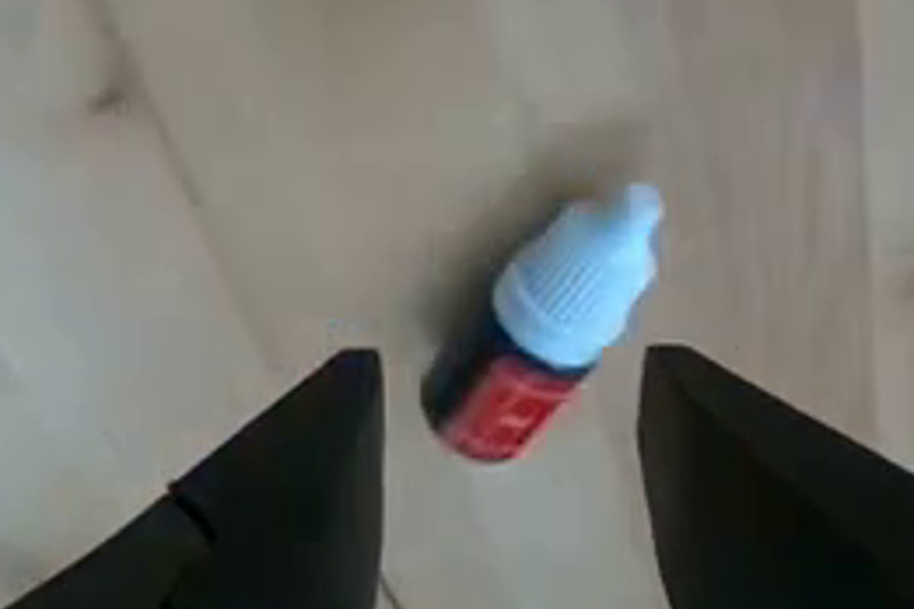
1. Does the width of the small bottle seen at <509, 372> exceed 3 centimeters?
No
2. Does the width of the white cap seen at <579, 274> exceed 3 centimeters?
No
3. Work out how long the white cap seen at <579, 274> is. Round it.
3 centimeters
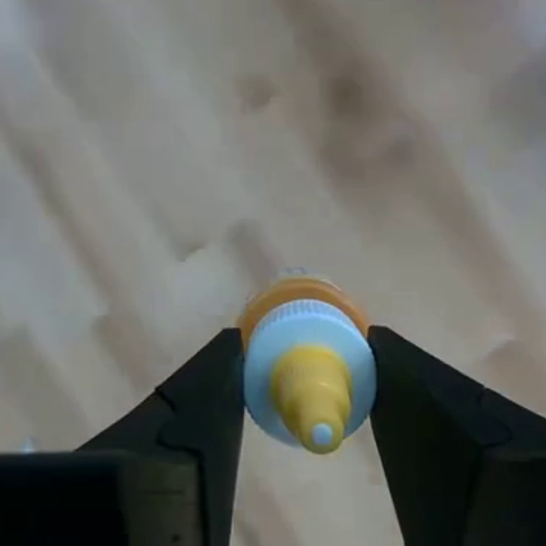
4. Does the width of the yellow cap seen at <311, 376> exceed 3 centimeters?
No
